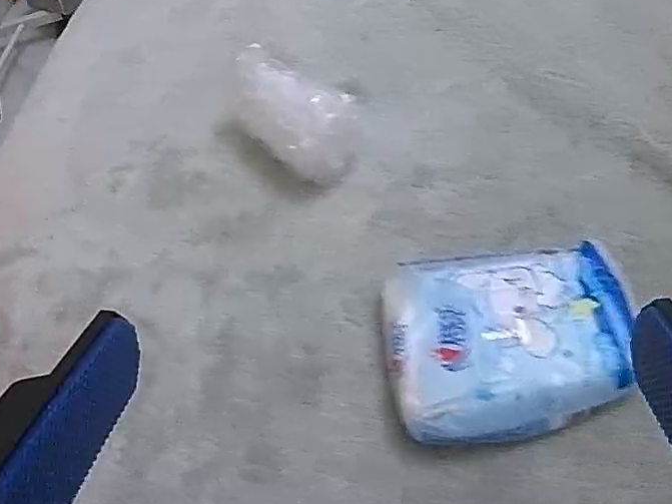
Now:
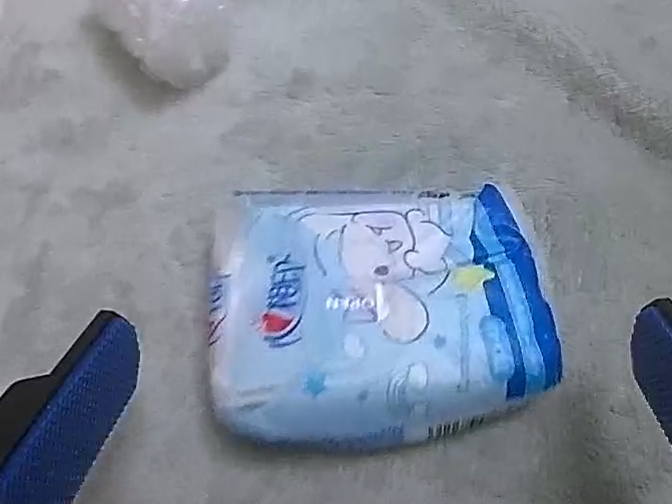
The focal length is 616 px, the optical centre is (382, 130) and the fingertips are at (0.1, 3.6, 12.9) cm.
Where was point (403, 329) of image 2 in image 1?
[541, 348]
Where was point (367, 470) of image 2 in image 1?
[518, 455]
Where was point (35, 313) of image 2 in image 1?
[230, 374]
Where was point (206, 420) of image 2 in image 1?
[394, 434]
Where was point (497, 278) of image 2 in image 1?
[601, 306]
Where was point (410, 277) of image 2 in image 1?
[540, 312]
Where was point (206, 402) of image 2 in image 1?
[395, 420]
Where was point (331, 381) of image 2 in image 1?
[495, 389]
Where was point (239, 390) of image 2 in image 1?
[428, 405]
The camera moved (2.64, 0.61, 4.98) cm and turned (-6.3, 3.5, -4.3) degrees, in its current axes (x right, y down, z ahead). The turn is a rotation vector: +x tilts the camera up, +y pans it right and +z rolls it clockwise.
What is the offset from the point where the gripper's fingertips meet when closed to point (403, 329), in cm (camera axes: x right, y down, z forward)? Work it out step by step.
Same point in image 1: (541, 348)
Lens distortion: too large to triangulate
Depth by eye ≈ 11.9 cm
Right of the camera ≈ 0.4 cm
Down from the camera ≈ 4.0 cm
From the fingertips = (right, down, depth) − fingertips = (0.4, 4.0, 11.9) − (0.1, 3.6, 12.9) = (0.3, 0.4, -1.0) cm
Would the fingertips close on that exact spot? yes
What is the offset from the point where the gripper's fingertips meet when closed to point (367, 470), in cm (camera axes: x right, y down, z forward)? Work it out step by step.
Same point in image 1: (518, 455)
Lens distortion: too large to triangulate
Depth by eye ≈ 11.6 cm
Right of the camera ≈ -0.3 cm
Down from the camera ≈ 7.2 cm
From the fingertips = (right, down, depth) − fingertips = (-0.3, 7.2, 11.6) − (0.1, 3.6, 12.9) = (-0.4, 3.6, -1.3) cm
Would the fingertips close on that exact spot? no
